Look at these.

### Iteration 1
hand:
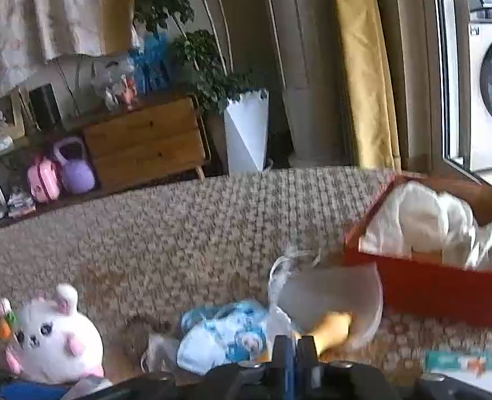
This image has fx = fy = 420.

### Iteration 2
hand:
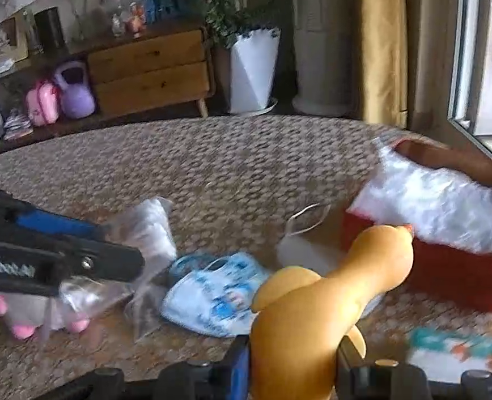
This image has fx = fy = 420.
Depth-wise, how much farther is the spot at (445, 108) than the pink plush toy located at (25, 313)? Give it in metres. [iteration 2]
1.15 meters
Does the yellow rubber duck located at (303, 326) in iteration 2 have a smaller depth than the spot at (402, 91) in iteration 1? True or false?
true
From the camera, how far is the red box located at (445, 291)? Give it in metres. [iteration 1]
0.35 meters
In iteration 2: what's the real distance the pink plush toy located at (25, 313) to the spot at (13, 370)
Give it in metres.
0.06 meters
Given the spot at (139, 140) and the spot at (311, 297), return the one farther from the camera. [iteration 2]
the spot at (139, 140)
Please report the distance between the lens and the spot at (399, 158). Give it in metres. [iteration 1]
1.69 meters
